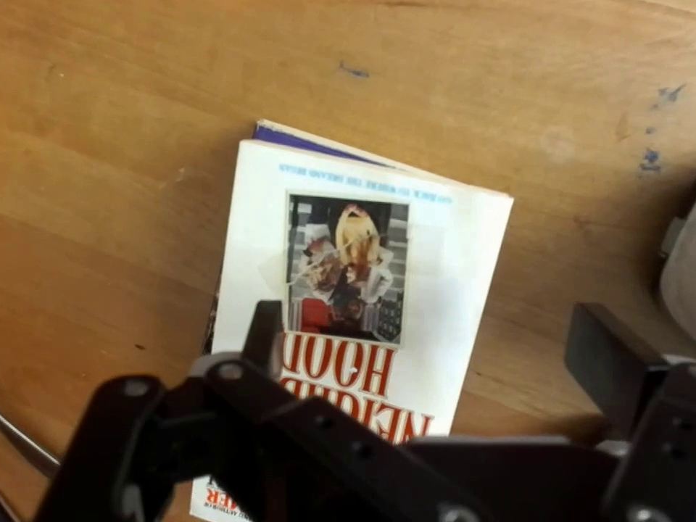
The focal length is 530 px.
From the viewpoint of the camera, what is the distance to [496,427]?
0.264m

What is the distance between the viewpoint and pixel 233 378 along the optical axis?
0.366 ft

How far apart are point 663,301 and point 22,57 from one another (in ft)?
1.084

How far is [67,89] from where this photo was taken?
0.882 ft

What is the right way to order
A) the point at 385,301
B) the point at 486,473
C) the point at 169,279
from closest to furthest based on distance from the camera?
the point at 486,473, the point at 385,301, the point at 169,279

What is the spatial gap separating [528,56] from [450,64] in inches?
1.24

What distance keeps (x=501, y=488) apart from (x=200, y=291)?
22.0cm

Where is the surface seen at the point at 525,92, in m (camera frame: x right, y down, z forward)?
(0.074, -0.071, 0.228)

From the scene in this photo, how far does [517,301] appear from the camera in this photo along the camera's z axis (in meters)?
0.248

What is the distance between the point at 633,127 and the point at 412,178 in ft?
0.321

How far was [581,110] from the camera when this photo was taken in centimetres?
22.5

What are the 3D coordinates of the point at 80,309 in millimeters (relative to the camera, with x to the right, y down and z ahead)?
(-153, 28, 297)

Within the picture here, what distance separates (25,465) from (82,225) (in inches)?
6.68

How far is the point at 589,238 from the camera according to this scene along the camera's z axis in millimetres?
236

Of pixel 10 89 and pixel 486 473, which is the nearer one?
pixel 486 473

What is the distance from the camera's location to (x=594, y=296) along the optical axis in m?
0.241

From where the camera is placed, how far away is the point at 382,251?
207 mm

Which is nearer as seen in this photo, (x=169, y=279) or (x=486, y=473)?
(x=486, y=473)

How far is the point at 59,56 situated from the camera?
265mm

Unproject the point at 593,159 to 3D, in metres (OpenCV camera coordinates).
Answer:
(0.102, -0.043, 0.228)

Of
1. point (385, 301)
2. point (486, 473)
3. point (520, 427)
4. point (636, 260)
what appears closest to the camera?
point (486, 473)

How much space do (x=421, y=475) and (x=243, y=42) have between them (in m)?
0.223

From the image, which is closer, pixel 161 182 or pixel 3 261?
pixel 161 182
